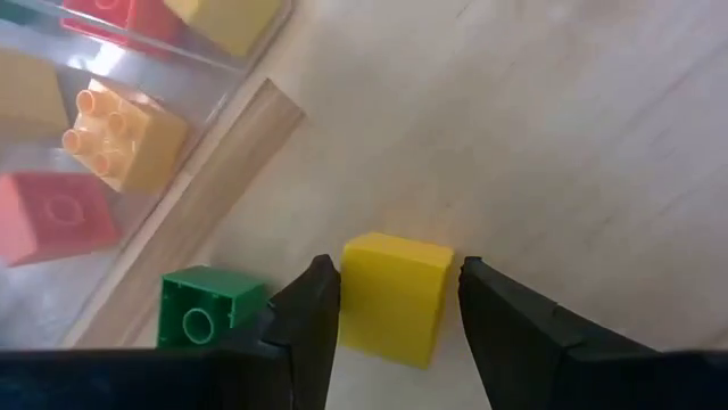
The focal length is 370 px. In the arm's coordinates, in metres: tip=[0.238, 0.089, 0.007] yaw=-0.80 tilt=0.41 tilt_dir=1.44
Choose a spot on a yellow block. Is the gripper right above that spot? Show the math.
Yellow block: pixel (391, 298)
Where the gripper would land: (401, 272)
Gap right in the picture ≈ -0.003 m
Gap up in the picture ≈ -0.007 m
Picture right, in the arm's axes = (cos(yaw), sin(yaw)) = (cos(-0.80), sin(-0.80)) = (0.697, -0.717)
Picture up, in the arm's axes = (-sin(yaw), cos(yaw)) = (0.717, 0.697)
Move = gap right × picture right + gap up × picture up = -0.003 × (0.697, -0.717) + (-0.007) × (0.717, 0.697) = (-0.007, -0.003) m
New position = tip + move = (0.238, 0.089) + (-0.007, -0.003) = (0.231, 0.086) m
Distance to move = √((-0.007)² + (-0.003)²) = 0.008 m
Lined up (within 0.02 m)? 0.008 < 0.02, so yes
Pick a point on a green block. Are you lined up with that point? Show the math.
Green block: pixel (204, 310)
Where the gripper would land: (401, 272)
Gap right in the picture ≈ -0.070 m
Gap up in the picture ≈ -0.017 m
Picture right, in the arm's axes = (cos(yaw), sin(yaw)) = (cos(-0.80), sin(-0.80)) = (0.697, -0.717)
Picture up, in the arm's axes = (-sin(yaw), cos(yaw)) = (0.717, 0.697)
Move = gap right × picture right + gap up × picture up = -0.070 × (0.697, -0.717) + (-0.017) × (0.717, 0.697) = (-0.061, 0.038) m
New position = tip + move = (0.238, 0.089) + (-0.061, 0.038) = (0.177, 0.127) m
Distance to move = √((-0.061)² + 0.038²) = 0.072 m
Lined up (within 0.02 m)? 0.072 ≥ 0.02, so no
